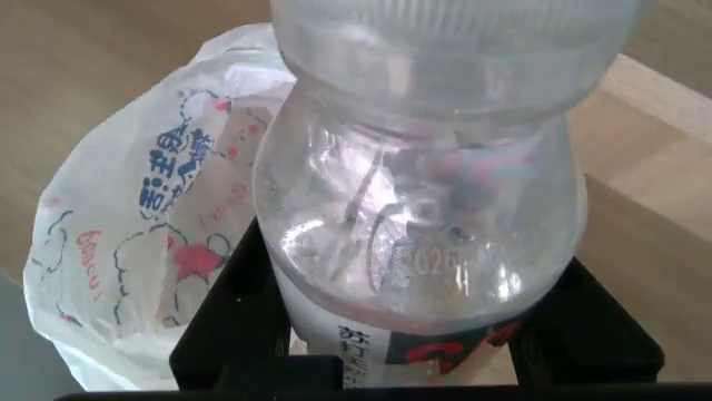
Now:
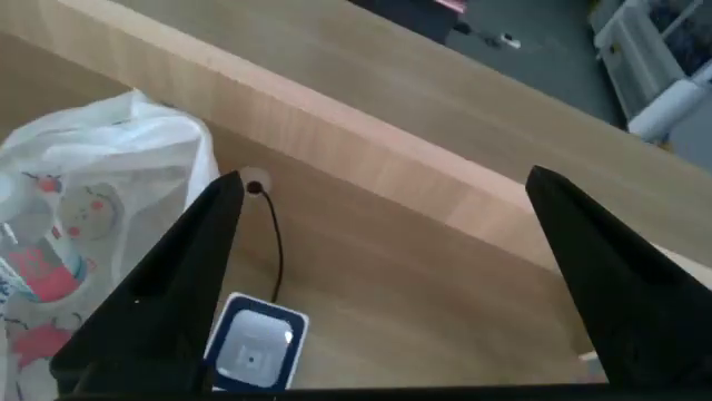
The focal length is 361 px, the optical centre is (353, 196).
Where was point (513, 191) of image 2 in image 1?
out of view
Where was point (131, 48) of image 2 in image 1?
out of view
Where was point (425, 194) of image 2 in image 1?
[603, 157]
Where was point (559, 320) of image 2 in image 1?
out of view
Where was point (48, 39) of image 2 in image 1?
out of view
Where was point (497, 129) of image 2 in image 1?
out of view
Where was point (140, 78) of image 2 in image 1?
out of view
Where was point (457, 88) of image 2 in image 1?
out of view
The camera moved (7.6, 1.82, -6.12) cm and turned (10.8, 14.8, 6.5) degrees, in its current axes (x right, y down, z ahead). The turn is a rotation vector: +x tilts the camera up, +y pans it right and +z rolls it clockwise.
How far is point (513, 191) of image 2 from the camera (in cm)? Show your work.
Match in image 1: out of view, so can't triangulate
Depth by eye ≈ 34.4 cm
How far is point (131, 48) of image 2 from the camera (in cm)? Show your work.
Match in image 1: out of view, so can't triangulate
Depth by eye ≈ 50.7 cm
